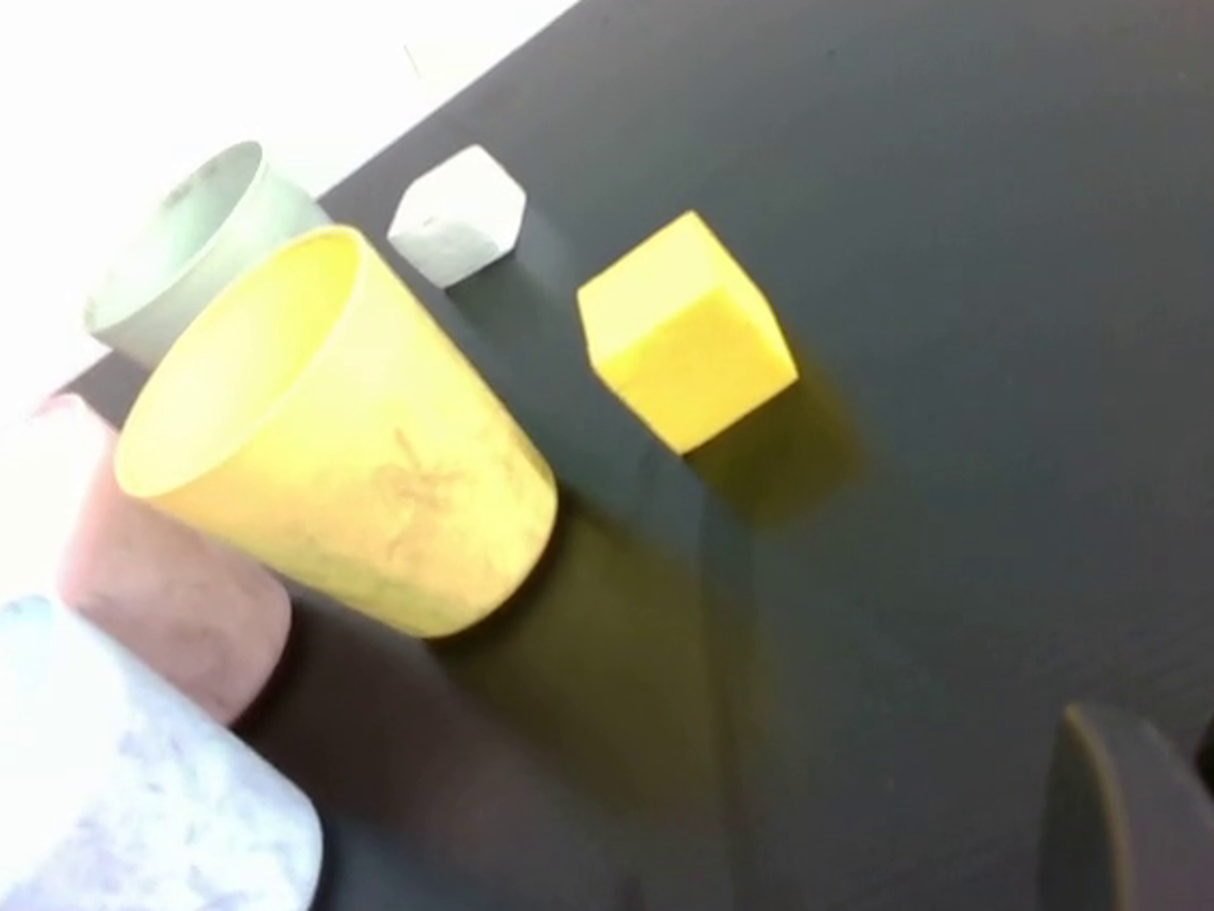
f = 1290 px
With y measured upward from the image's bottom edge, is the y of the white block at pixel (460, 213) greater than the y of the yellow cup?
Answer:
yes
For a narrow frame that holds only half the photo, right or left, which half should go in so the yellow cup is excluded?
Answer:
right
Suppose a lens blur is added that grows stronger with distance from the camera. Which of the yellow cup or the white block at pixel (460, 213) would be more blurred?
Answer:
the white block
